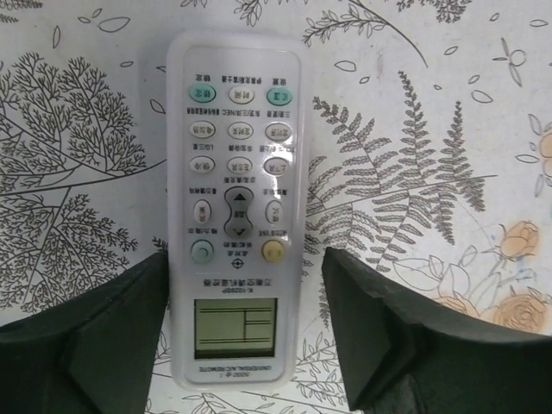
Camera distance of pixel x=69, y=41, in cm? Around 12.9 centimetres
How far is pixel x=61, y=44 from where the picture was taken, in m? Around 0.129 metres
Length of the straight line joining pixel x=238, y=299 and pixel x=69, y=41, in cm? Around 11.3 centimetres
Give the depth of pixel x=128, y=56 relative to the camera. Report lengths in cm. Around 13.3 centimetres
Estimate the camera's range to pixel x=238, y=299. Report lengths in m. Around 0.140 metres
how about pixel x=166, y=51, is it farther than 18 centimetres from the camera No
